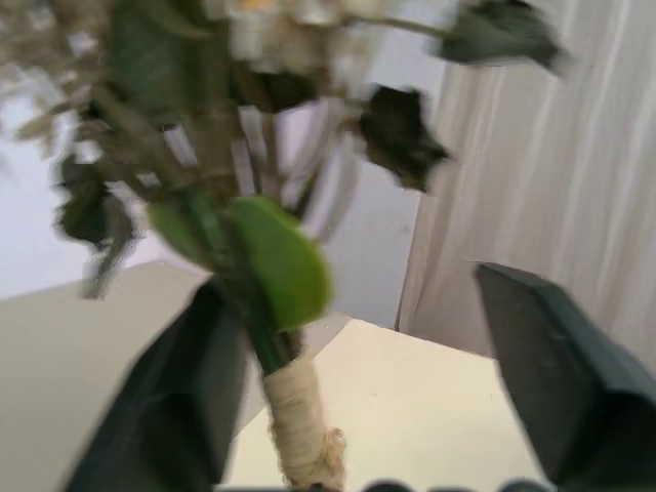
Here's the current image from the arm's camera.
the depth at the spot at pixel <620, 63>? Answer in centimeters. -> 80.8 centimeters
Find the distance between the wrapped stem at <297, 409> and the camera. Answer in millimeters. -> 102 millimeters
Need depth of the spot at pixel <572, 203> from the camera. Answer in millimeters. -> 879 millimeters
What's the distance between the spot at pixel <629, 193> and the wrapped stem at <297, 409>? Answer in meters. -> 0.987 meters
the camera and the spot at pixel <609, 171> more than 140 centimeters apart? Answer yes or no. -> no
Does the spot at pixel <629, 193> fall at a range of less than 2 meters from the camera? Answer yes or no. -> yes
